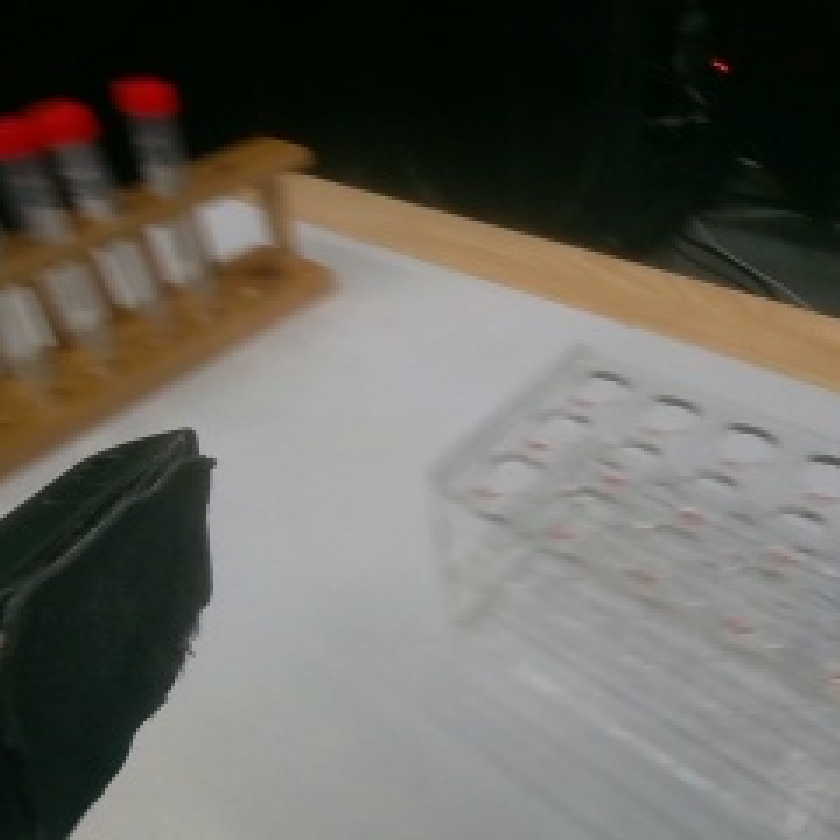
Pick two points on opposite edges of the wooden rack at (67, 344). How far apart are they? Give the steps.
True span ≈ 8.4 cm
Endpoints: (27, 240), (97, 419)
Span in the image = sqrt((97 - 27)^2 + (419 - 240)^2) = 192 px
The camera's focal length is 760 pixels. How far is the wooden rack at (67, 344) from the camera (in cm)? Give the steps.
Depth = focal length * true span / span in the image = 760 * 8.4 / 192 = 33.2 cm
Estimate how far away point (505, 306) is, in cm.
42.2
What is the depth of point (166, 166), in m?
0.36
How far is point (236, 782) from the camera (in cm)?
22.0
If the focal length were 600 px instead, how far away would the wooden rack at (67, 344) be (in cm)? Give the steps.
Depth = focal length * true span / span in the image = 600 * 8.4 / 192 = 26.2 cm
